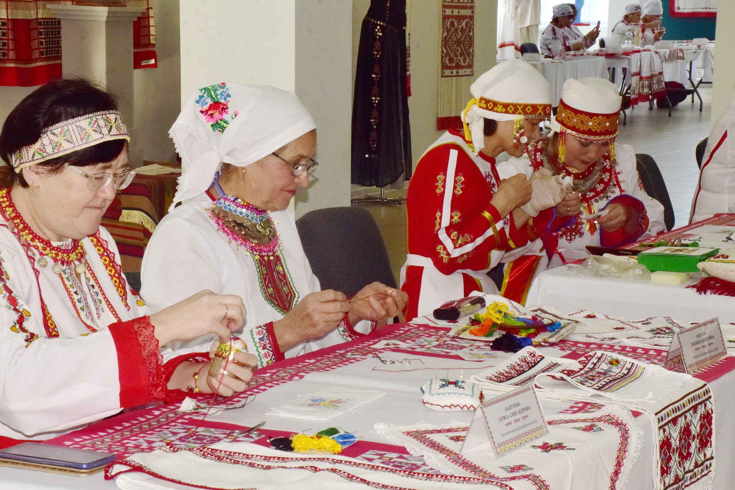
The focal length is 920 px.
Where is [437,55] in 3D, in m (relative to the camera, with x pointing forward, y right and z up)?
(8.82, 0.66, 1.80)

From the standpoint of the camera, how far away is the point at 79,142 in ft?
5.95

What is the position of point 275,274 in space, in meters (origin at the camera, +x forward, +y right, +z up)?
(2.58, -0.26, -0.08)

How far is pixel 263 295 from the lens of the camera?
2.51 meters

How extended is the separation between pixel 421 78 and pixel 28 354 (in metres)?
7.42

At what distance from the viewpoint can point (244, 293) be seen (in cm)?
247

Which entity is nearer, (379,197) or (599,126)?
(599,126)

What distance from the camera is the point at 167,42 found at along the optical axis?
7.73 metres

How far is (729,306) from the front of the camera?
9.11 ft

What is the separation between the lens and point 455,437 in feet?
5.15

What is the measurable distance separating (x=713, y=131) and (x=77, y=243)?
3.70 m

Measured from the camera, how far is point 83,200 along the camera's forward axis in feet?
6.03

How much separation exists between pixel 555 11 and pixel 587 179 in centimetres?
1100

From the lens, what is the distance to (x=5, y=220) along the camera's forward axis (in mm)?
1846

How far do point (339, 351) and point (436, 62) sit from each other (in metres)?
6.95

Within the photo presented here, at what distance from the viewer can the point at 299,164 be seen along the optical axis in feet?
8.06

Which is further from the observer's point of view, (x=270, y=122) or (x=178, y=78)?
(x=178, y=78)

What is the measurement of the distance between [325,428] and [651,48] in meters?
14.9

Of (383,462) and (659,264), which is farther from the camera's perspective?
(659,264)

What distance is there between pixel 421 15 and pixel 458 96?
92cm

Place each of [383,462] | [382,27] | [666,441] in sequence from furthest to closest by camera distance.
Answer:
[382,27] > [666,441] > [383,462]

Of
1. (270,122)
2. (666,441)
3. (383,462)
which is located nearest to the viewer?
(383,462)

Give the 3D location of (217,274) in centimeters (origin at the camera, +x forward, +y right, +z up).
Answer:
(243, -40, -8)
